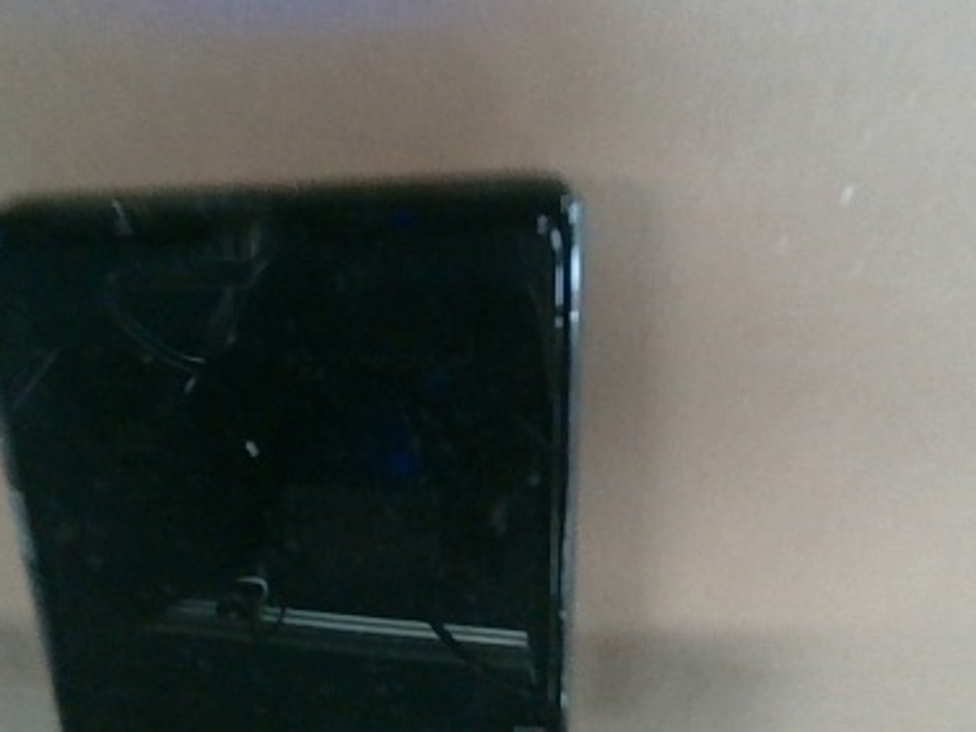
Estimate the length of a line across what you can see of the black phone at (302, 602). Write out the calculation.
Real span: about 7.0 cm
Edge pixels: (37, 602), (569, 602)
Apparent span = 569 - 37 = 532 px
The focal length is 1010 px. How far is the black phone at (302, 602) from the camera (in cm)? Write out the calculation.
Distance = focal length * real span / apparent span = 1010 * 7.0 / 532 = 13.3 cm
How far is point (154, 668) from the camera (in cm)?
13.6
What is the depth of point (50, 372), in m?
0.118
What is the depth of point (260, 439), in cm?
12.1
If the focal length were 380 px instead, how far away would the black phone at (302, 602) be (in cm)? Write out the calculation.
Distance = focal length * real span / apparent span = 380 * 7.0 / 532 = 5.0 cm
